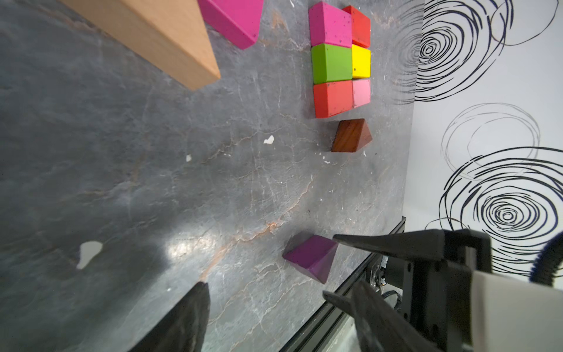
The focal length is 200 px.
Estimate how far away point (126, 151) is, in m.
0.087
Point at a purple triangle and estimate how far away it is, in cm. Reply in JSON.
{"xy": [311, 257], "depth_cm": 17.9}
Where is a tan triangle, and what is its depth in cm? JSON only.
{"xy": [158, 34], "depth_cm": 7.0}
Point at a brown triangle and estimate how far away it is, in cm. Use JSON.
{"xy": [349, 135], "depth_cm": 22.4}
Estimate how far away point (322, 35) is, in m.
0.173
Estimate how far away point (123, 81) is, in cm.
8.4
